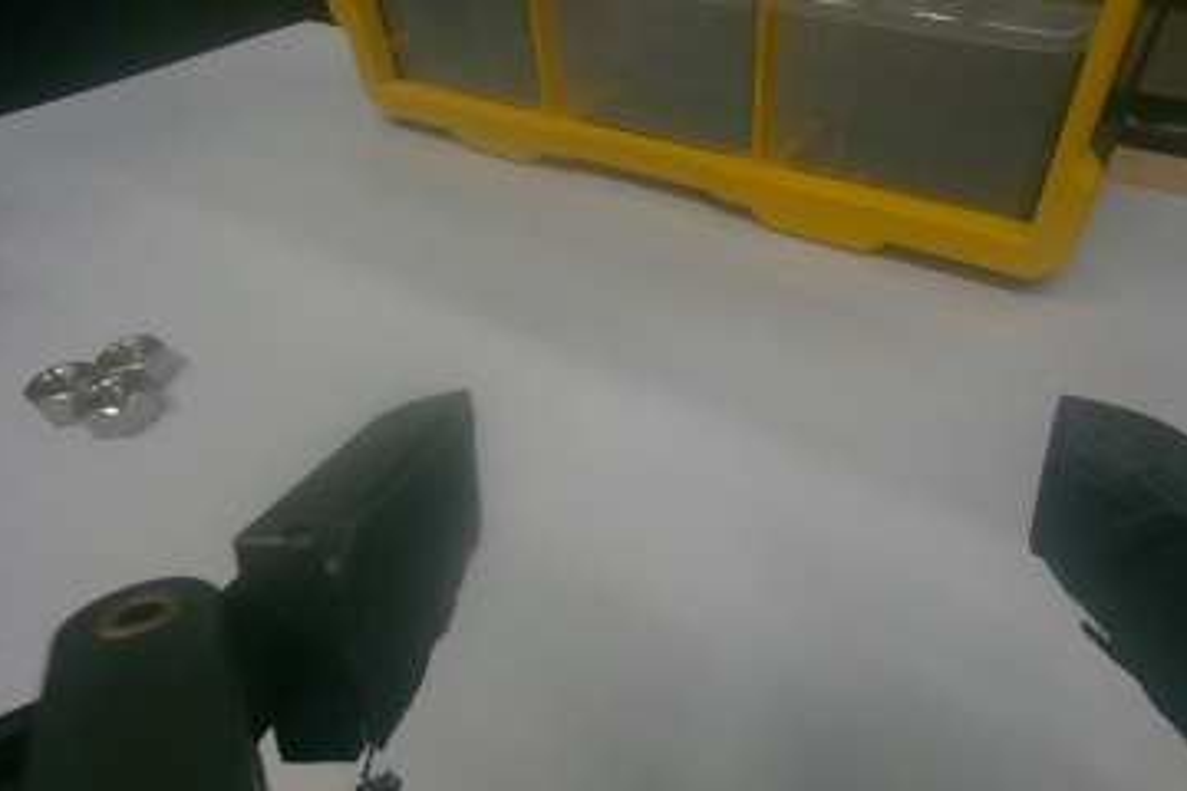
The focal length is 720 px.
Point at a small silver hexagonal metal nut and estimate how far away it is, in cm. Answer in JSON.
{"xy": [140, 354], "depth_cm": 26.6}
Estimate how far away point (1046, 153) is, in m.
0.258
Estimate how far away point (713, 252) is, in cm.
32.0
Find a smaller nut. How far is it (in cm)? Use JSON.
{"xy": [120, 400], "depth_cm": 25.2}
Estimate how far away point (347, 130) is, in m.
0.433
